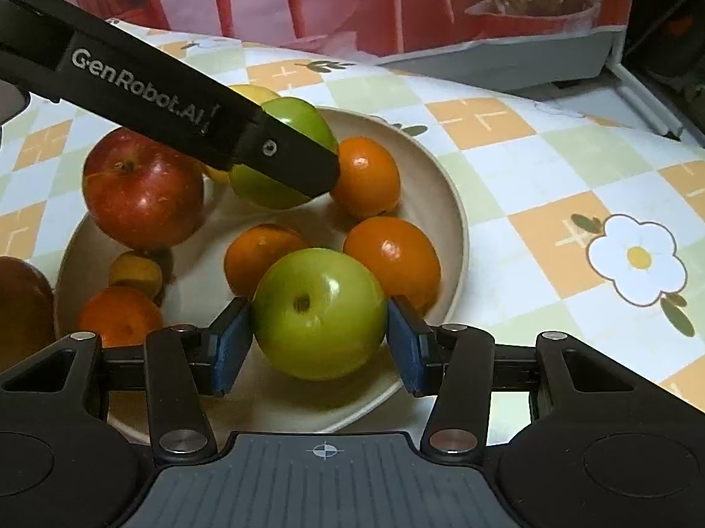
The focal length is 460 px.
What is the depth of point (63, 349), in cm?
7.8
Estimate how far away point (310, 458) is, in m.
0.055
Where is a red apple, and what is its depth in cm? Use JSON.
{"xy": [144, 190], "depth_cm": 19.4}
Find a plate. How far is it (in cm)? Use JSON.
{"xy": [267, 400], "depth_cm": 16.2}
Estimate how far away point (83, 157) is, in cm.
31.8
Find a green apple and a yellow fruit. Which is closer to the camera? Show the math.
Green apple: pixel (318, 306), depth ~ 12.5 cm
Yellow fruit: pixel (133, 270), depth ~ 19.8 cm
Compare the depths: 12.5 < 19.8
Answer: green apple
